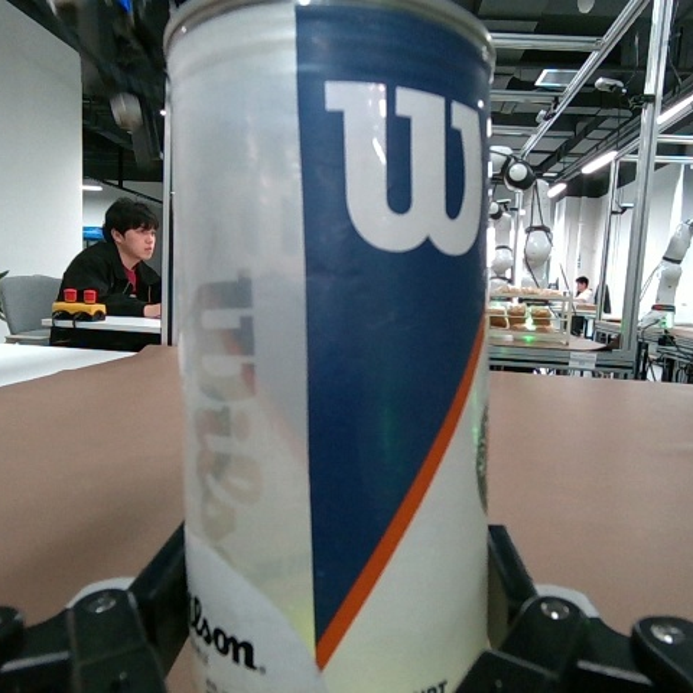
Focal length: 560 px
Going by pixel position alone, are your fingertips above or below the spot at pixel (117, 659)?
above
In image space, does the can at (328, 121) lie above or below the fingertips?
above
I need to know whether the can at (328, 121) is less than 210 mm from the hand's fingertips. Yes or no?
yes
